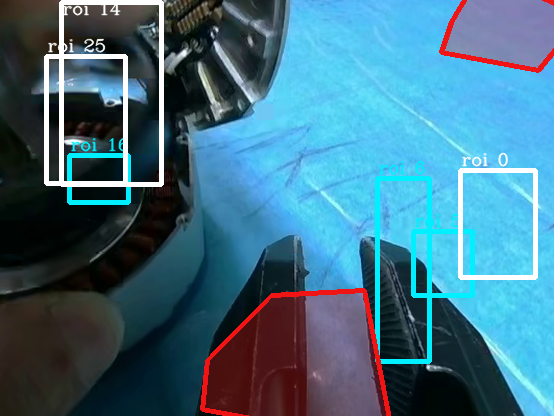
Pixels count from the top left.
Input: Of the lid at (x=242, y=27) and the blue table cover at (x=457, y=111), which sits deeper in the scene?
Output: The blue table cover.
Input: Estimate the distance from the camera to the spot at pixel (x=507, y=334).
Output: Approx. 0.122 metres.
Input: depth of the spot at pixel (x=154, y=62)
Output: Approx. 0.110 metres.
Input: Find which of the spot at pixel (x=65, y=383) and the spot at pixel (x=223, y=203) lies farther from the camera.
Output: The spot at pixel (x=223, y=203).
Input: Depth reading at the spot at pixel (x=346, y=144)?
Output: Approx. 0.184 metres.
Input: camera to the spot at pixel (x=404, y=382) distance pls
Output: Approx. 0.065 metres.
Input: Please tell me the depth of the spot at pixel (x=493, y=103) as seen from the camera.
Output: Approx. 0.212 metres.
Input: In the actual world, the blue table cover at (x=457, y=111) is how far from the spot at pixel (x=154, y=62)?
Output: Approx. 0.157 metres.
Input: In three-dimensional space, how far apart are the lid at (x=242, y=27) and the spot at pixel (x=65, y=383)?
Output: Approx. 0.086 metres.
